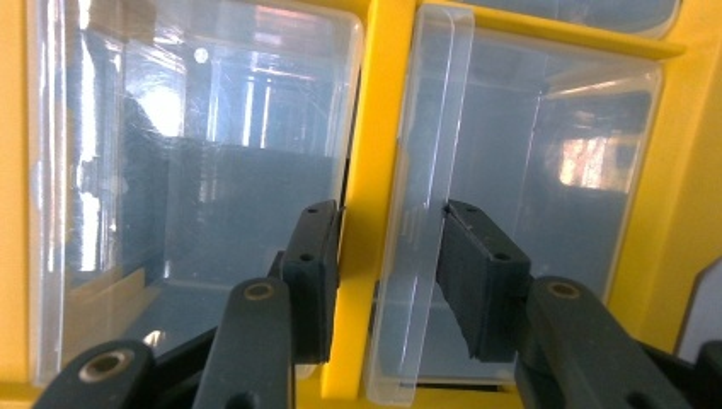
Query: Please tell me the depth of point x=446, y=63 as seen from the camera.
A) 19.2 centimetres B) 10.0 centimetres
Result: B
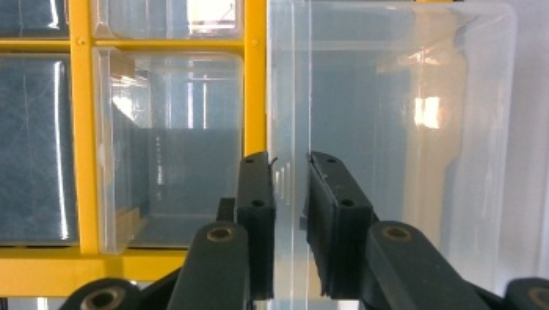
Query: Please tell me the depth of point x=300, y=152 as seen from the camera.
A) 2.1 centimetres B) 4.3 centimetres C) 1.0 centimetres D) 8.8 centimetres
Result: D
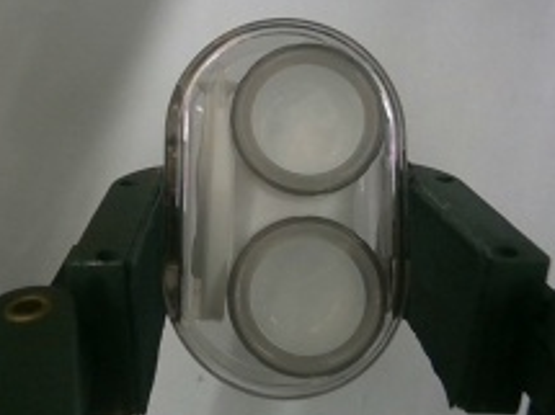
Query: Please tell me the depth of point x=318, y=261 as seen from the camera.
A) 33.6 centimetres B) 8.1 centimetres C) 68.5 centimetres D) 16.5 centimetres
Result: B
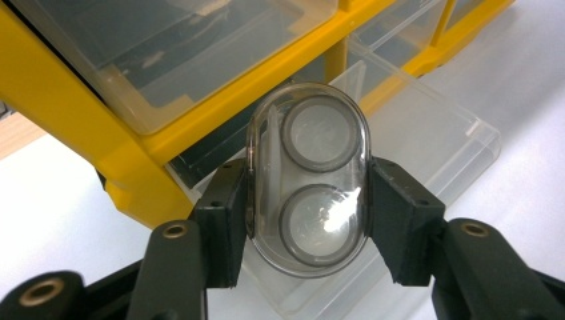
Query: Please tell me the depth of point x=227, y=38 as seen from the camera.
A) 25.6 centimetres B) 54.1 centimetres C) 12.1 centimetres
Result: C
